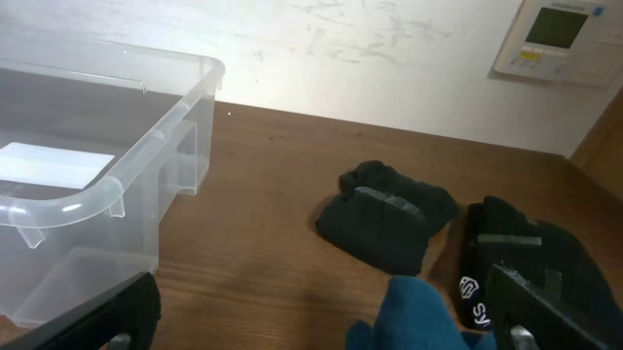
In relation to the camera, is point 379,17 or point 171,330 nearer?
point 171,330

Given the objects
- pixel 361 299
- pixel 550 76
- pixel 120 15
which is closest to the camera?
pixel 361 299

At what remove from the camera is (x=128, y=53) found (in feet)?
1.165

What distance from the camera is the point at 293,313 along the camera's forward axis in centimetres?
26.5

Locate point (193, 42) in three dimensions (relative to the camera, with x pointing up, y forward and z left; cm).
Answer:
(23.1, 55.1, 20.3)

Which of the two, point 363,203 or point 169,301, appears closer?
point 169,301

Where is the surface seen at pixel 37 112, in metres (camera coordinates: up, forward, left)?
(0.077, 0.389, 0.338)

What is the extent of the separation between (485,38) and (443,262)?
0.419m

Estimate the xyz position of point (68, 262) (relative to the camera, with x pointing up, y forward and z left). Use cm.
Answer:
(-5.4, 19.0, 14.6)

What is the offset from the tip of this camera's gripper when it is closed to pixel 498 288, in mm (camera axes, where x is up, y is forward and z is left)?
(5, -13, -50)

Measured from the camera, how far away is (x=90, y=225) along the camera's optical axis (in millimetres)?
183

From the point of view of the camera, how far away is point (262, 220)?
355 mm

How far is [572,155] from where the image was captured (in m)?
0.669

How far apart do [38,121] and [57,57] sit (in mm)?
94

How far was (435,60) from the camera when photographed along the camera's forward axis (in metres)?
0.566

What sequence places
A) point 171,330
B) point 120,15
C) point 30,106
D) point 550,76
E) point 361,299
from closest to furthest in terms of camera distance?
point 171,330 < point 361,299 < point 30,106 < point 120,15 < point 550,76

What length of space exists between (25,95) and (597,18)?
2.755ft

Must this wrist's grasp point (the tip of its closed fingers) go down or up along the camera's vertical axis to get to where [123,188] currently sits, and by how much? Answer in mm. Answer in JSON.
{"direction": "up", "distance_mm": 27}

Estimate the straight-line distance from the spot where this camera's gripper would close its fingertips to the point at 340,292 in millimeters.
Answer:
212

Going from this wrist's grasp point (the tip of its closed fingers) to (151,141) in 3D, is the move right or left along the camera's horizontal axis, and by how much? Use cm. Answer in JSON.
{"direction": "left", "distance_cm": 10.2}

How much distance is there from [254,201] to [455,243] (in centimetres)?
24.3

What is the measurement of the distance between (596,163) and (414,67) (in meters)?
0.426

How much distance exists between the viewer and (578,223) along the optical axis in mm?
458

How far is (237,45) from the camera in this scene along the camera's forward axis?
1.817 feet

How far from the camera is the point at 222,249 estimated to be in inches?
12.23

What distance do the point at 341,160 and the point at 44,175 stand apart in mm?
376

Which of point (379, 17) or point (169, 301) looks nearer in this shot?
point (169, 301)
